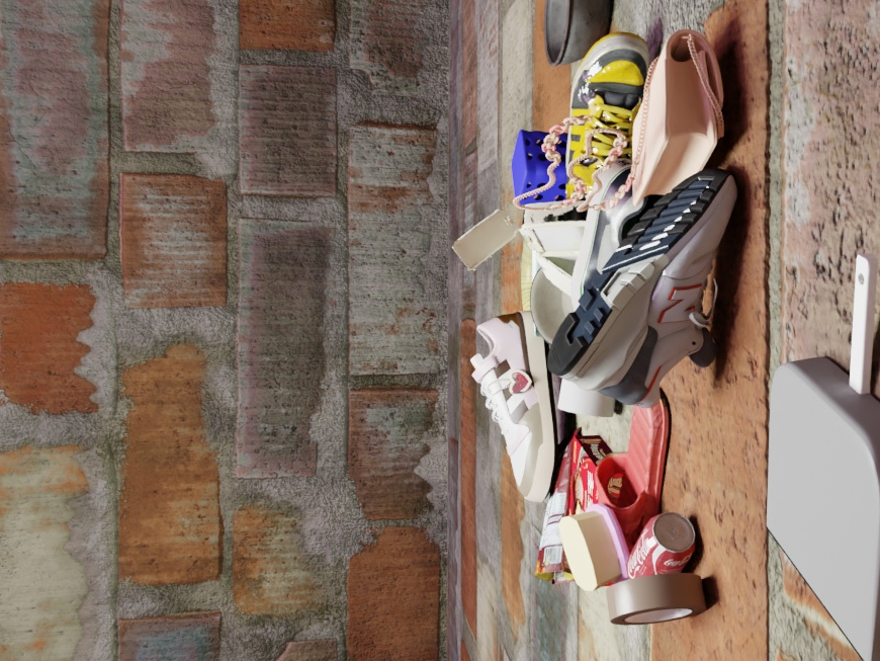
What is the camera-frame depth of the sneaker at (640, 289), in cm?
85.5
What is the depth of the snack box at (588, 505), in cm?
121.2
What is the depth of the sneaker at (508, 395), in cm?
140.6
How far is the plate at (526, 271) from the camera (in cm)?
152.6
